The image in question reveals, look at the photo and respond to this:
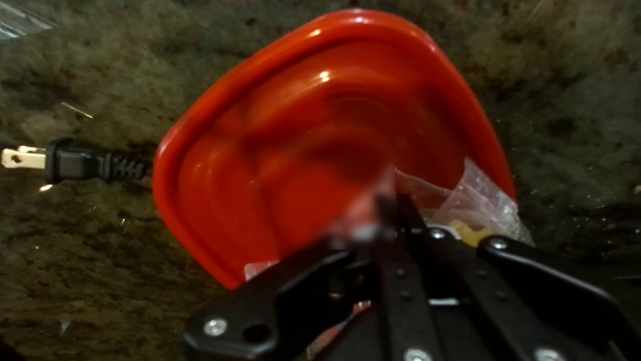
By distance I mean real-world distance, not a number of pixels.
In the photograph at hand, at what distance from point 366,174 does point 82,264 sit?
177 millimetres

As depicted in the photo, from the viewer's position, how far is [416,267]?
0.332ft

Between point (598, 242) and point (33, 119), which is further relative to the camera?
point (598, 242)

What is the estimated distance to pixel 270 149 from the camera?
169 mm

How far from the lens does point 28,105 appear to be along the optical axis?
0.558ft

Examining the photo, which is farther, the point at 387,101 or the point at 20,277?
the point at 20,277

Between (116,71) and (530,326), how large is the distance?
177 millimetres

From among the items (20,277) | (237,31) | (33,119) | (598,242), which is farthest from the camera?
(20,277)

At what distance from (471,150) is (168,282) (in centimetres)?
18.8

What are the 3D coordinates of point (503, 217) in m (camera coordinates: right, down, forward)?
(0.079, 0.016, 0.161)

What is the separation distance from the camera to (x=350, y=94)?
155 mm

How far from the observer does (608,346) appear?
9.1 cm

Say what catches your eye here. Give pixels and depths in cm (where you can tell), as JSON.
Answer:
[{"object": "bag", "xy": [491, 201], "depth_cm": 16.3}, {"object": "red tray", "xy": [200, 216], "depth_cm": 18.5}, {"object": "power plug", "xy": [74, 163], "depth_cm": 15.9}, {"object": "yellow gummy bear", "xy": [467, 233]}]

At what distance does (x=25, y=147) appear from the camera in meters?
0.167

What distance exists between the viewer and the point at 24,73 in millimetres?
163

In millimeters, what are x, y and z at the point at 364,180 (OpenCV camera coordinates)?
(20, -1, 177)

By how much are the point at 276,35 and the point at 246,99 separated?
0.029 m

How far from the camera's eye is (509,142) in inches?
6.80
